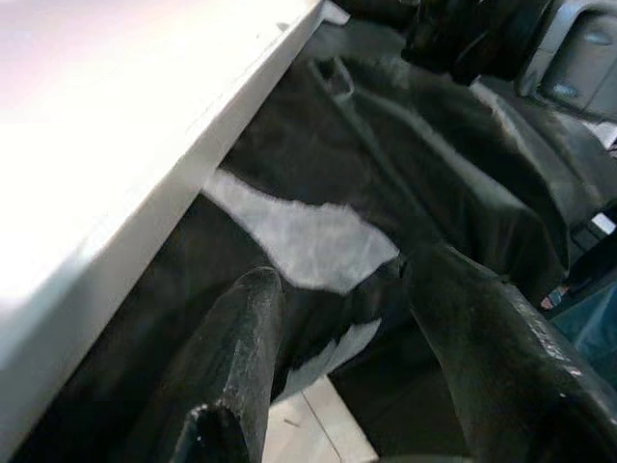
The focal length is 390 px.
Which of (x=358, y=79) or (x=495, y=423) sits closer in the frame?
(x=495, y=423)

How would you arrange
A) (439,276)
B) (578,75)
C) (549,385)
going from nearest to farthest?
(549,385)
(439,276)
(578,75)

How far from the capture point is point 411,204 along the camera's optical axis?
18.0 centimetres

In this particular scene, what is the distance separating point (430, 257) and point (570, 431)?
0.049 meters

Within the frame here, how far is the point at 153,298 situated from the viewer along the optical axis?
10.1 centimetres

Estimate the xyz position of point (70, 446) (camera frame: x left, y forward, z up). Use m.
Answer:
(0.050, 0.079, -0.044)

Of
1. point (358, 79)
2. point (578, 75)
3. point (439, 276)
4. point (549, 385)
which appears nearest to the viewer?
point (549, 385)

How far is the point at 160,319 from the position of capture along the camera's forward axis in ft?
0.326

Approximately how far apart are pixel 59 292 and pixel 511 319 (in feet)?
0.268

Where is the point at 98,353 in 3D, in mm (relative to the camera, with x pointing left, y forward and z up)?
(50, 90, -28)

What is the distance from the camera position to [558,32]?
14.7cm

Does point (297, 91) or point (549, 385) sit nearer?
point (549, 385)

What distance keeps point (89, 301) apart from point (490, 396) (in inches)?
3.13

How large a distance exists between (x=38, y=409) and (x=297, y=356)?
0.217ft

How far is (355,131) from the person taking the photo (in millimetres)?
189

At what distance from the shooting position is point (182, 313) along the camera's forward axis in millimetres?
101

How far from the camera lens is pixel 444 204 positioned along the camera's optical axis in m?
0.195

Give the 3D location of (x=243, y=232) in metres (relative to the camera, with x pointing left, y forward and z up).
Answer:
(0.023, 0.129, -0.001)

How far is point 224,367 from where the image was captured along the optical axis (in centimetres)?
6.3

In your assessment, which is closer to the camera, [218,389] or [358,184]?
[218,389]

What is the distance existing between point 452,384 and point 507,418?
0.018m

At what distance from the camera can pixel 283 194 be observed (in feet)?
0.494
